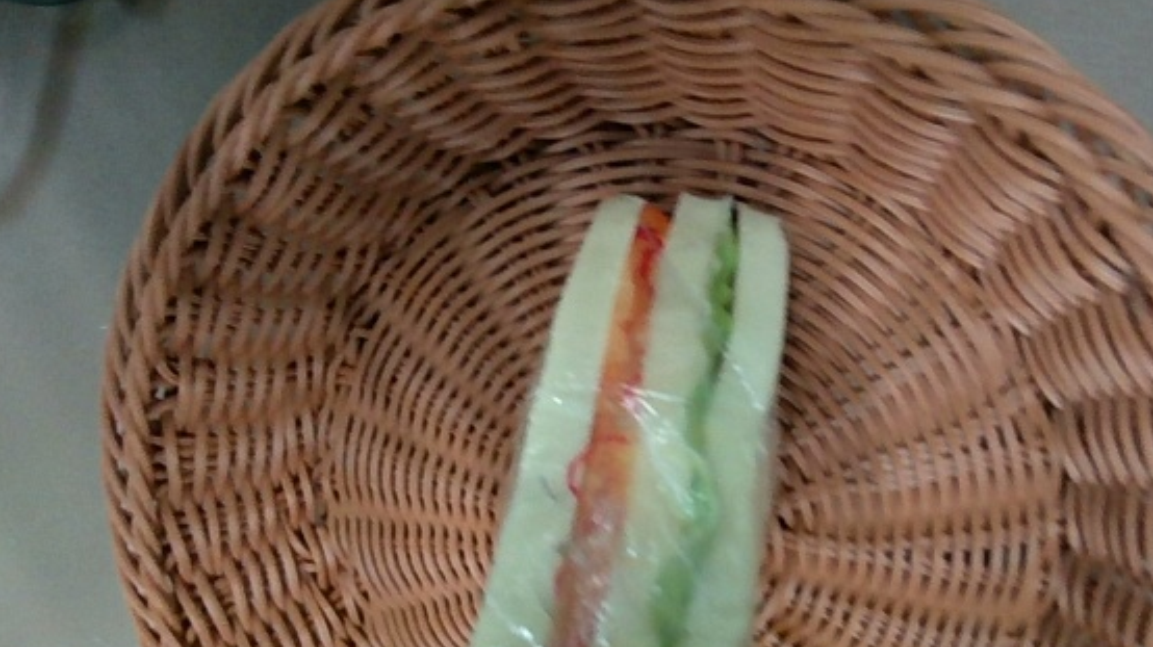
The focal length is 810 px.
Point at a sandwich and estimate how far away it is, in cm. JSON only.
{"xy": [642, 541], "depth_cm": 14.1}
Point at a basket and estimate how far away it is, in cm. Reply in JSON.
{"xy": [993, 292], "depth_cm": 18.9}
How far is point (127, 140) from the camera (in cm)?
25.9
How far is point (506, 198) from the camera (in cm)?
21.7
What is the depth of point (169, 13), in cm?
24.5
